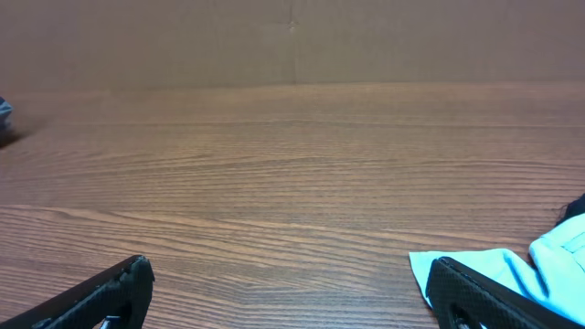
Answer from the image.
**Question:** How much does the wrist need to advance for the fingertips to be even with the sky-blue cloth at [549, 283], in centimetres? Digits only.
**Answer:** 9.6

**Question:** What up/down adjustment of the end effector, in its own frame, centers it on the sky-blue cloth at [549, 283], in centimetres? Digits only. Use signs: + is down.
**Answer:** 10.6

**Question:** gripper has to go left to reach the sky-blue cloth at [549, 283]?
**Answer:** no

